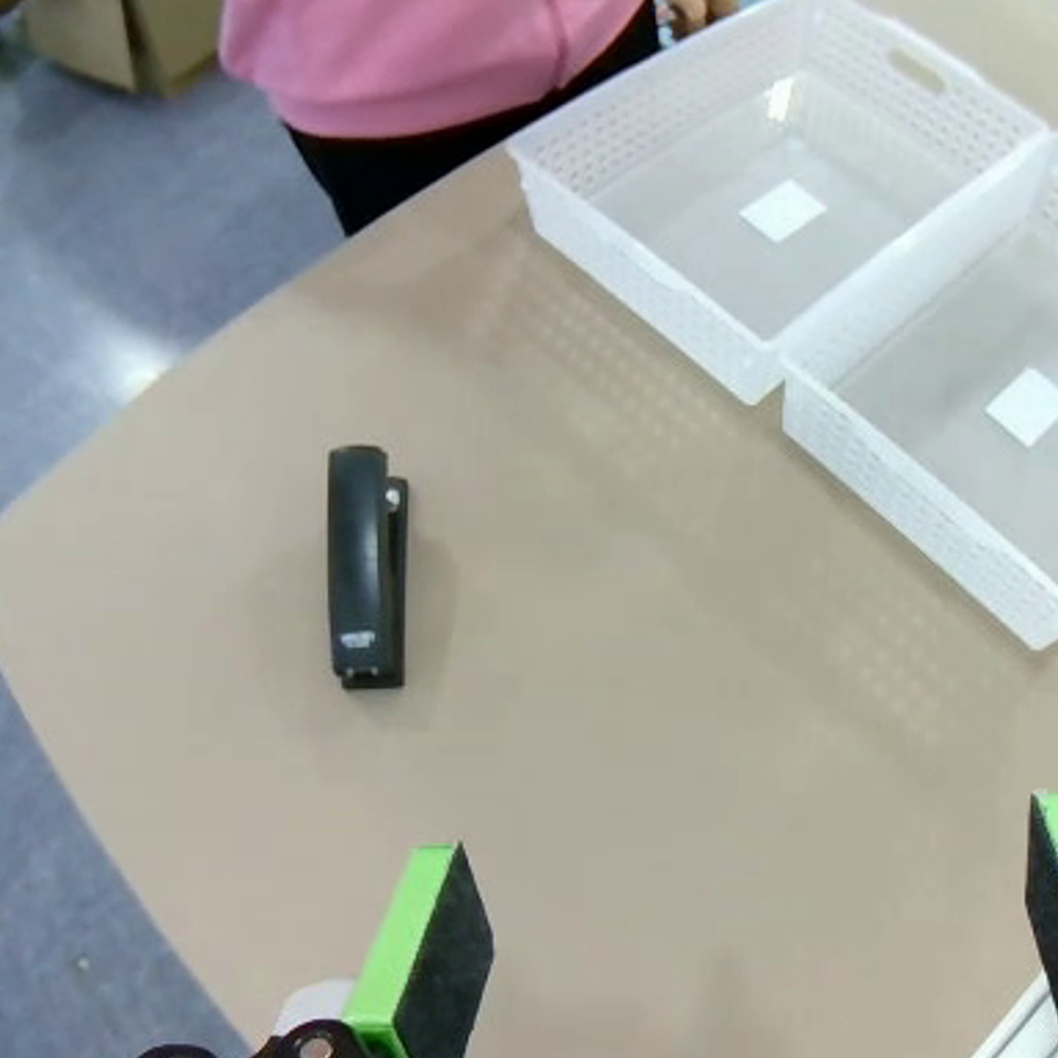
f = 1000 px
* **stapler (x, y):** <362, 566>
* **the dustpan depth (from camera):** dustpan not found
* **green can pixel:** not found
